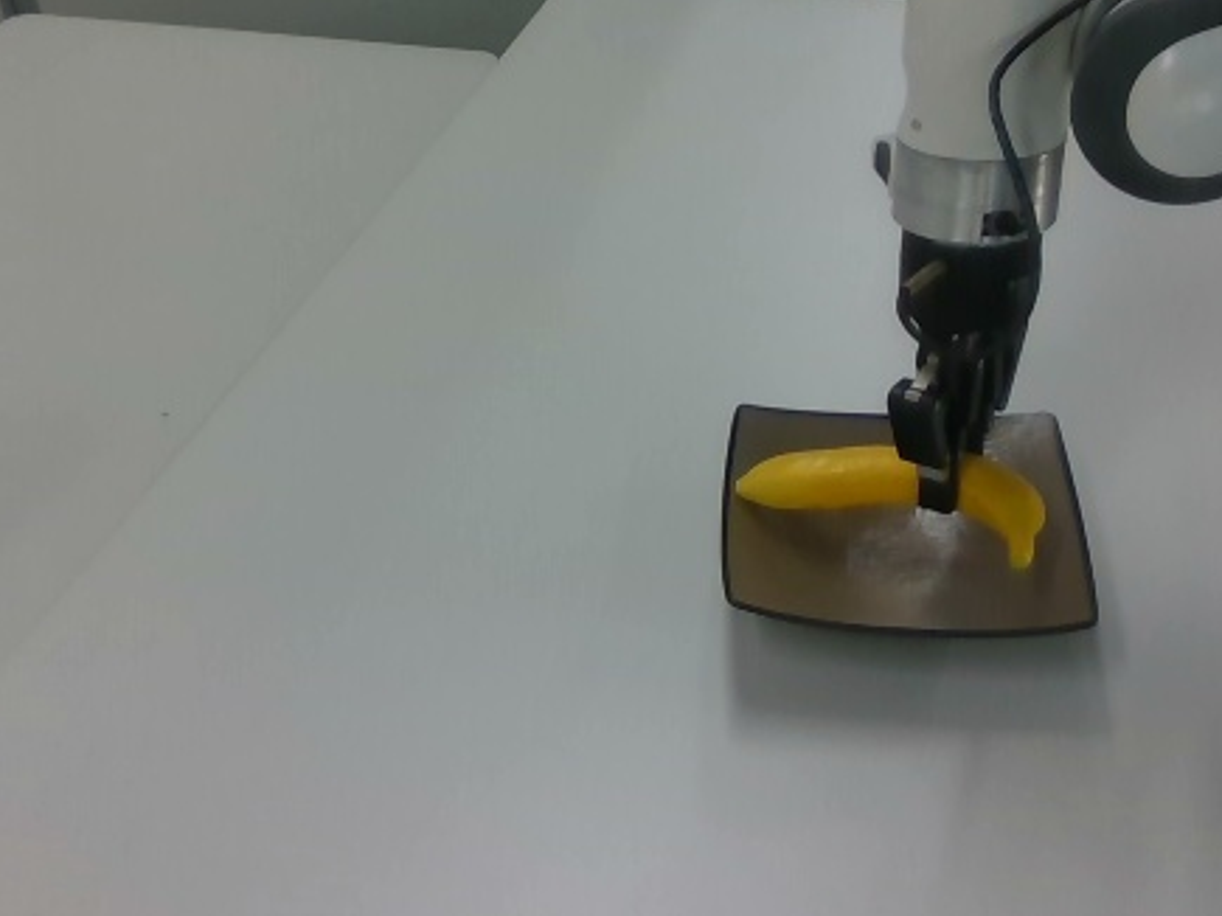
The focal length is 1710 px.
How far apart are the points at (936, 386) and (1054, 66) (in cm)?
19.4
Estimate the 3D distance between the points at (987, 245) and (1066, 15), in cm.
12.8
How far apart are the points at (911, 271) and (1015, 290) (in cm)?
5.6
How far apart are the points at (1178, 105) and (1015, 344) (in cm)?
27.3
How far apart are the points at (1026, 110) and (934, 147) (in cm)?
4.9
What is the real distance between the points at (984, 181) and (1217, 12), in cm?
15.7
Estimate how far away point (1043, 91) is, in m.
0.879
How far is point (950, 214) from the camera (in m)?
0.910
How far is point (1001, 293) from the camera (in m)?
0.933
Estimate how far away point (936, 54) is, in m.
0.876
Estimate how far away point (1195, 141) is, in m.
0.775
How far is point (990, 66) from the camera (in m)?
0.864
